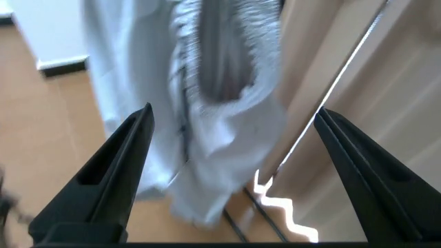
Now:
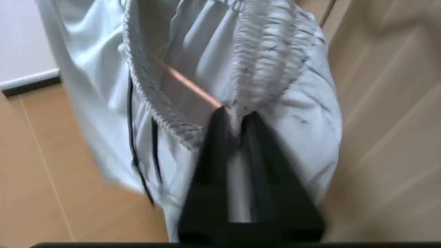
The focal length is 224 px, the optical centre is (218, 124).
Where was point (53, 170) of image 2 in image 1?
[79, 150]
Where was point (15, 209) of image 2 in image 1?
[43, 182]
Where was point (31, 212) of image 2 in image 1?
[57, 187]
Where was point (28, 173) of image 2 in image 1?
[57, 150]
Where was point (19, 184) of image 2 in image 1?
[48, 160]
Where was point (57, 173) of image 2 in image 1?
[83, 153]
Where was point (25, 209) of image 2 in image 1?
[52, 183]
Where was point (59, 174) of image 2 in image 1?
[84, 154]
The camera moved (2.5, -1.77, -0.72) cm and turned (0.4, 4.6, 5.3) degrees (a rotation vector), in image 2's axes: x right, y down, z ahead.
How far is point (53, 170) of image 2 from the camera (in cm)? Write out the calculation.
In image 1: (79, 150)
Lens distortion: small
Without the rotation = (79, 150) rotated by (-0.4, -4.6, -5.3) degrees = (56, 167)
Shift in x = 56 - 53 = 3 px, too small to triangulate
Depth ≈ 118.4 cm
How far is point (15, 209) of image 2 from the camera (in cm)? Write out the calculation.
In image 1: (43, 182)
Lens distortion: small
Without the rotation = (43, 182) rotated by (-0.4, -4.6, -5.3) degrees = (18, 206)
Shift in x = 18 - 15 = 3 px, too small to triangulate
Depth ≈ 104.5 cm
